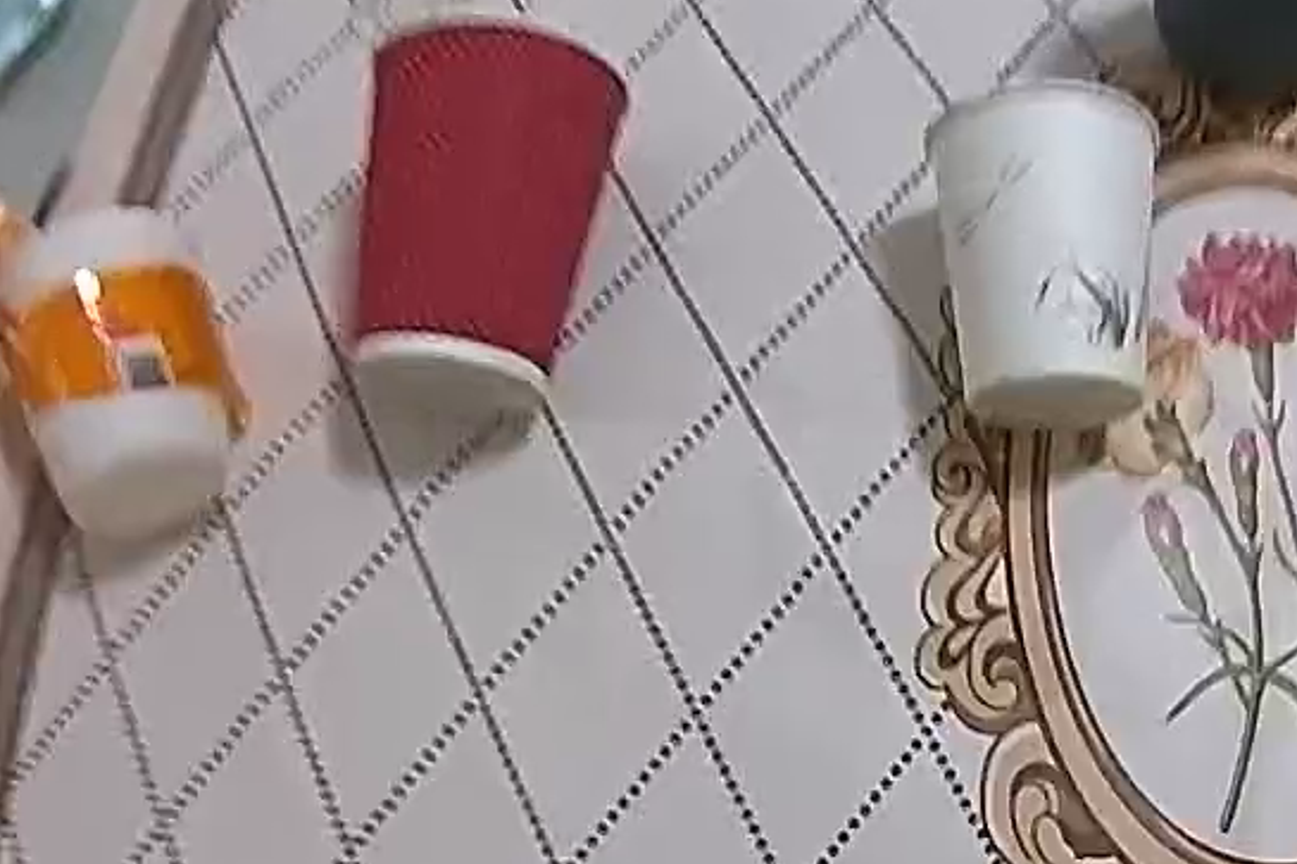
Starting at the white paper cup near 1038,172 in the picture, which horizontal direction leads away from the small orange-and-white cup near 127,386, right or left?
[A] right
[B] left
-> A
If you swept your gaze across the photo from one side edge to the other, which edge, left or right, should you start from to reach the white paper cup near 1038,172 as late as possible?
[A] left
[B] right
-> A
